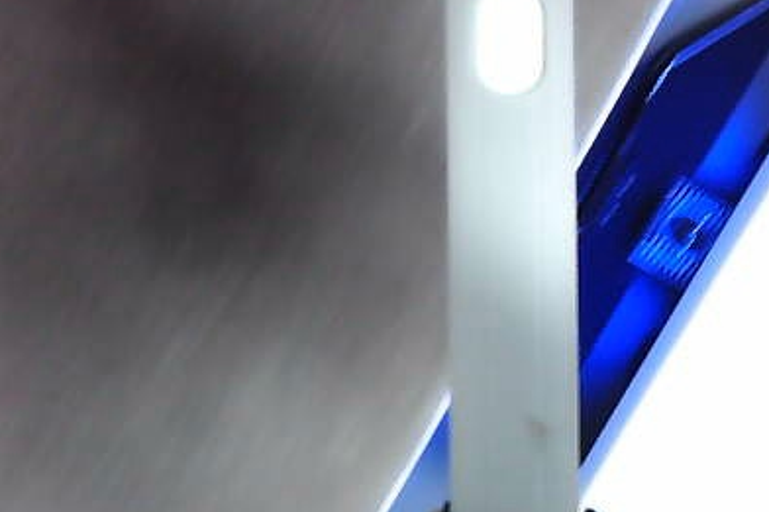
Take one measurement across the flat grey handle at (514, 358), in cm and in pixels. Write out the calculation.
Real size ≈ 1.6 cm
Edge pixels: (452, 359), (577, 358)
Size in pixels = √((577 - 452)² + (359 - 358)²) = 125 px
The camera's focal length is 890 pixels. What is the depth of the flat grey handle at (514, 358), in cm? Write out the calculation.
Depth = focal length · real size / size in pixels = 890 · 1.6 / 125 = 11.4 cm
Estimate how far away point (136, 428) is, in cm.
25.3
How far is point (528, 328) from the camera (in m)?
0.115
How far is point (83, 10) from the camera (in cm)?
23.6
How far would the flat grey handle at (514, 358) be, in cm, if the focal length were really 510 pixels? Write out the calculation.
Depth = focal length · real size / size in pixels = 510 · 1.6 / 125 = 6.5 cm
